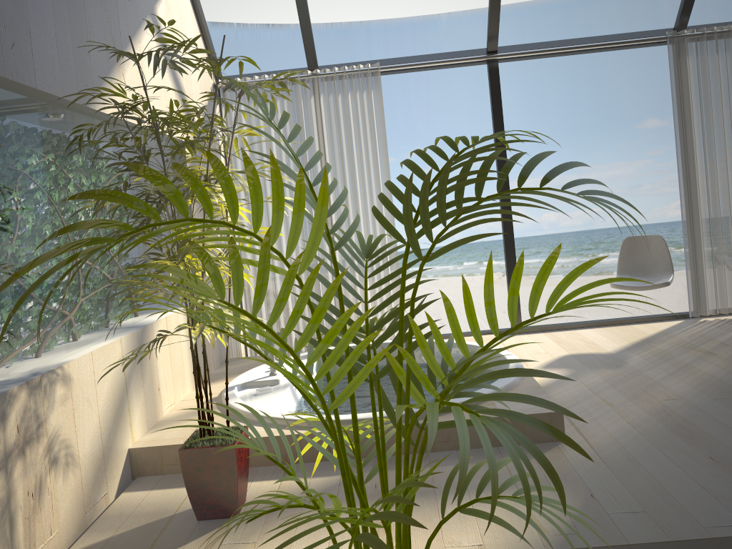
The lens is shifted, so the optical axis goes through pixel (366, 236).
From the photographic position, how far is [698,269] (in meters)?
4.63

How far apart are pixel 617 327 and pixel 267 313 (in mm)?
2583

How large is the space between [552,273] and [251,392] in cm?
1243

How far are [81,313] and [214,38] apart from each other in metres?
12.5

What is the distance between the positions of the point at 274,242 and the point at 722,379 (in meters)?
3.02

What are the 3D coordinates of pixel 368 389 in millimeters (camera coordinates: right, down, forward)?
(14, 868, 3580)

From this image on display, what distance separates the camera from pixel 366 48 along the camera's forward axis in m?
14.8

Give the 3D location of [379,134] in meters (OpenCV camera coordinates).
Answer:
(0.10, -0.76, 4.67)

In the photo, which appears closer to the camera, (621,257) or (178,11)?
(178,11)

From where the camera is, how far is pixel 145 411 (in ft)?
9.43

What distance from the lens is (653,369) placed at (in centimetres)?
350

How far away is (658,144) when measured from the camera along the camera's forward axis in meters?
14.0

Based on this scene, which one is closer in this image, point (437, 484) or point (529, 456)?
point (437, 484)

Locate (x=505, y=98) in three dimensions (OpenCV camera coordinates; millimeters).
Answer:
(3240, -3222, 14746)

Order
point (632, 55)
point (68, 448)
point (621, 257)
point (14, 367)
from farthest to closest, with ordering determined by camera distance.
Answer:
1. point (632, 55)
2. point (621, 257)
3. point (68, 448)
4. point (14, 367)

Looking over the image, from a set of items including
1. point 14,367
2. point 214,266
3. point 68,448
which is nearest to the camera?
point 214,266

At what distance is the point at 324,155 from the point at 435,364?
3.67m

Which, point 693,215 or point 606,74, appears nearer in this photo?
point 693,215

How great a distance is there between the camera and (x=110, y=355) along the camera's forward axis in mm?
2583

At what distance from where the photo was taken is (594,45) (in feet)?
14.9

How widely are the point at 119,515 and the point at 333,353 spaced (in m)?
1.78

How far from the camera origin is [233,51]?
14.0 metres

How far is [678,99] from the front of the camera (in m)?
4.56
